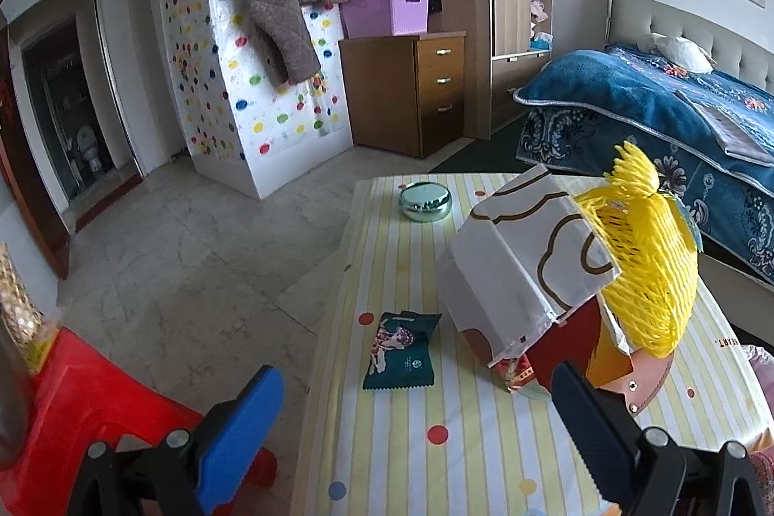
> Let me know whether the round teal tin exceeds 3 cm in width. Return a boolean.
true
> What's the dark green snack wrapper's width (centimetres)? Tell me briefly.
Just about 4.5 cm.
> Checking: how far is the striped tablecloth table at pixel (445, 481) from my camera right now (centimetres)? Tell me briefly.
About 19.8 cm from the camera.
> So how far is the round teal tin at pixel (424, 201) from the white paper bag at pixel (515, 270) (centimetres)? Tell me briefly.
Roughly 21.0 cm in a straight line.
